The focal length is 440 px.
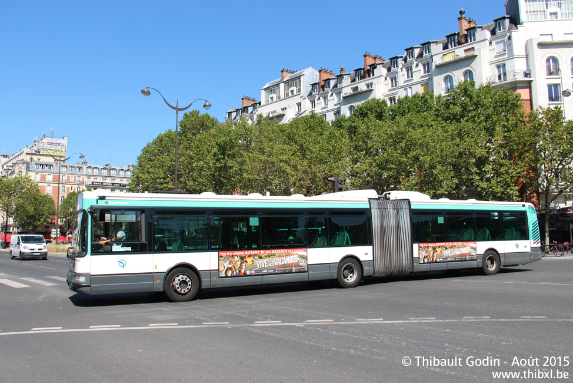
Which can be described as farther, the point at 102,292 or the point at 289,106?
the point at 289,106

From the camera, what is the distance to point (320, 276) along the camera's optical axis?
13.1 meters

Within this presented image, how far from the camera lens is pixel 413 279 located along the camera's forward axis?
16.1m

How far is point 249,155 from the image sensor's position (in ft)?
112

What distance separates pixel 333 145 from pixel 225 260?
79.8 ft

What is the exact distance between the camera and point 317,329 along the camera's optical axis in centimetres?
758

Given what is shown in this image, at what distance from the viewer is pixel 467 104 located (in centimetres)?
3618

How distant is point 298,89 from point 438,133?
4235cm

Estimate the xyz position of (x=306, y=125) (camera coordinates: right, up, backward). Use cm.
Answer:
(204, 686, -4519)

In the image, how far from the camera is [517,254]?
18.0 metres

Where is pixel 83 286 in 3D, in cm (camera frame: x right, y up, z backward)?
(-474, -221, -1020)

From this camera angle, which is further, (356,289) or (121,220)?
(356,289)

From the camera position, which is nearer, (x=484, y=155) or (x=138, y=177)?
(x=484, y=155)

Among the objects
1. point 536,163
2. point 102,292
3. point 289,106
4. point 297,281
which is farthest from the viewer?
point 289,106

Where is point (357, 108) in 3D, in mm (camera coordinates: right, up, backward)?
(7449, 8614, -45448)

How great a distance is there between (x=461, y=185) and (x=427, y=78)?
2394 cm

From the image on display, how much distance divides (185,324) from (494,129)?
3243 centimetres

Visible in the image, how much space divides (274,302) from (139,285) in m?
3.35

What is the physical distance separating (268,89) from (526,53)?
4238cm

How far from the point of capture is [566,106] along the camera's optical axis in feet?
137

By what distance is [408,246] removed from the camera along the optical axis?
15.0 m

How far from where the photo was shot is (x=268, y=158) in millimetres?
31217

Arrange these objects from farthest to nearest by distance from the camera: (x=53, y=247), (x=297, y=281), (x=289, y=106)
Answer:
1. (x=289, y=106)
2. (x=53, y=247)
3. (x=297, y=281)
